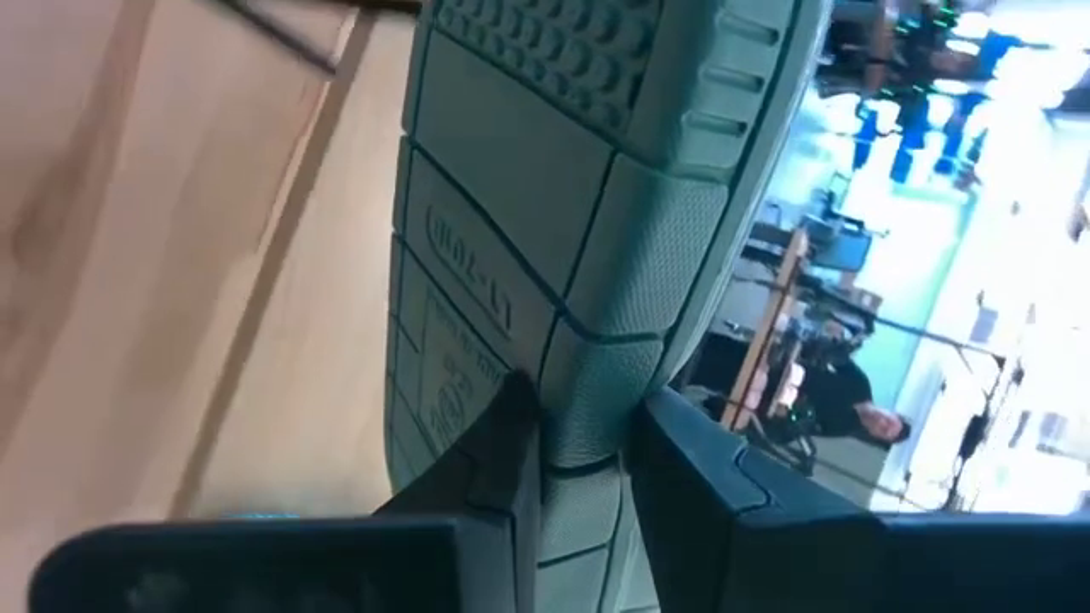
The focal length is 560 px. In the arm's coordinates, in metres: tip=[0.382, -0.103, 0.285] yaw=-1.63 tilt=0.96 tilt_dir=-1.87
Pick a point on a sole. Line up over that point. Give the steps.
Sole: at (579, 402)
Going straight down, the gripper lands at: (465, 342)
Offset right in the image ~ -0.014 m (as if seen from straight overhead; perspective puts the point's pixel right of the landing spot)
Offset up in the image ~ 0.012 m (as if seen from straight overhead; perspective puts the point's pixel below the landing spot)
Image right, in the arm's axes = (cos(yaw), sin(yaw)) = (cos(-1.63), sin(-1.63)) = (-0.059, -0.998)
Image up, in the arm's axes = (-sin(yaw), cos(yaw)) = (0.998, -0.059)
Move = offset right * image right + offset up * image up = -0.014 * (-0.059, -0.998) + 0.012 * (0.998, -0.059) = (0.013, 0.013) m
Target = tip + move = (0.382, -0.103) + (0.013, 0.013) = (0.395, -0.090) m
Distance to move = sqrt(0.013**2 + 0.013**2) = 0.018 m
Lined up before the move (within 0.02 m)? 0.018 < 0.02, so yes
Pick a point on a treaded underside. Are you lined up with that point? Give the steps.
Treaded underside: at (511, 223)
Going straight down, the gripper lands at: (465, 342)
Offset right in the image ~ 0.002 m
Offset up in the image ~ 0.032 m
Image right, in the arm's axes = (cos(yaw), sin(yaw)) = (cos(-1.63), sin(-1.63)) = (-0.059, -0.998)
Image up, in the arm's axes = (-sin(yaw), cos(yaw)) = (0.998, -0.059)
Move = offset right * image right + offset up * image up = 0.002 * (-0.059, -0.998) + 0.032 * (0.998, -0.059) = (0.032, -0.004) m
Target = tip + move = (0.382, -0.103) + (0.032, -0.004) = (0.414, -0.107) m
Distance to move = sqrt(0.032**2 + (-0.004)**2) = 0.032 m
Lined up (within 0.02 m)? 0.032 >= 0.02, so no
